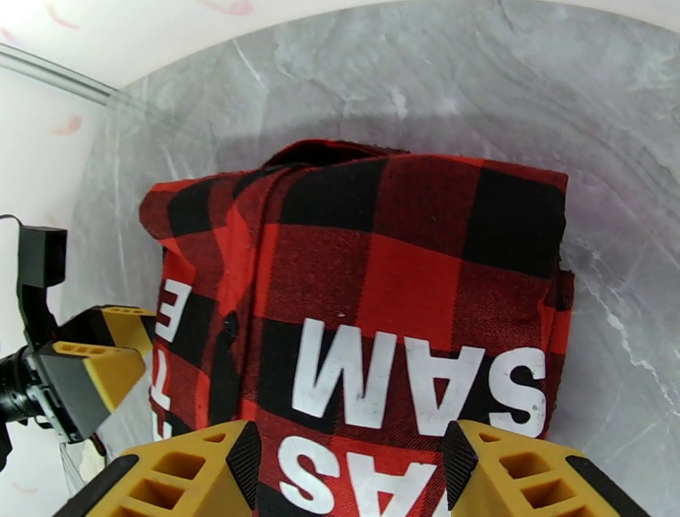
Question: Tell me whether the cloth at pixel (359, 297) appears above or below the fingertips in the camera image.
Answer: above

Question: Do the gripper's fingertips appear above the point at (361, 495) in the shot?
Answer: yes

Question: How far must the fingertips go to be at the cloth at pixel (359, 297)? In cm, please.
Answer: 5.5

